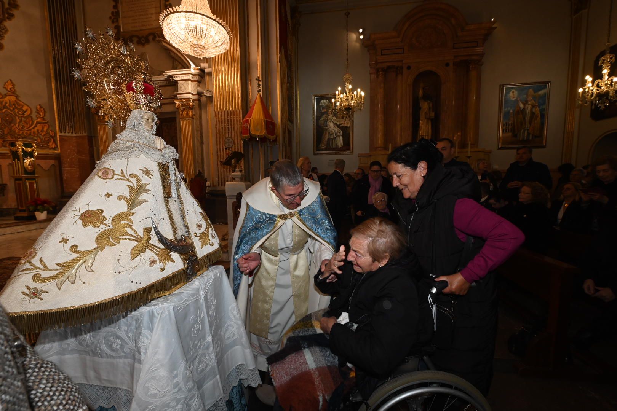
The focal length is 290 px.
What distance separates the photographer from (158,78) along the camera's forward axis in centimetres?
870

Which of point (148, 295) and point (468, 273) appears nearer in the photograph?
point (148, 295)

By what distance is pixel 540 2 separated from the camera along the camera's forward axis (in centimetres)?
1072

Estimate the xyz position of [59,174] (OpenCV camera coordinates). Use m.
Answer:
(-8.13, -1.00, 9.54)

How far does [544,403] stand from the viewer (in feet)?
7.76

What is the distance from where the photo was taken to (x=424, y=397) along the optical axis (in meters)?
1.50

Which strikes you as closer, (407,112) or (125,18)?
(125,18)

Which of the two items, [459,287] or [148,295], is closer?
[148,295]

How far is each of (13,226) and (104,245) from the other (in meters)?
8.35

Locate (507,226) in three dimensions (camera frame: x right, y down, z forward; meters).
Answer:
(1.05, 0.11, 1.54)

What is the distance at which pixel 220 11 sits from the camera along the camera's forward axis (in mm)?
7652

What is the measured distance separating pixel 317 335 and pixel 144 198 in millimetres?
1187

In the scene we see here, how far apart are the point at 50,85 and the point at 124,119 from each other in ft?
34.2

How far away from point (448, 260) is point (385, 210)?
3631 millimetres

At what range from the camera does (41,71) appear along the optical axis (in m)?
8.85

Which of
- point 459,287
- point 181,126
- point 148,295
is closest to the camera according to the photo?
point 148,295

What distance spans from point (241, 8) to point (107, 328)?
871cm

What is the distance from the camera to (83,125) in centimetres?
955

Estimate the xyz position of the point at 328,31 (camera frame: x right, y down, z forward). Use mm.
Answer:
(816, -7265, 12125)

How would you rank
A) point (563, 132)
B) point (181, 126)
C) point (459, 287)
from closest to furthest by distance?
1. point (459, 287)
2. point (181, 126)
3. point (563, 132)

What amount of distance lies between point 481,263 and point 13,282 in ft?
6.94

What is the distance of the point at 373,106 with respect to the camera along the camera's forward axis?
11.8 m

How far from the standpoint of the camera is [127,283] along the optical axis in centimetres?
124
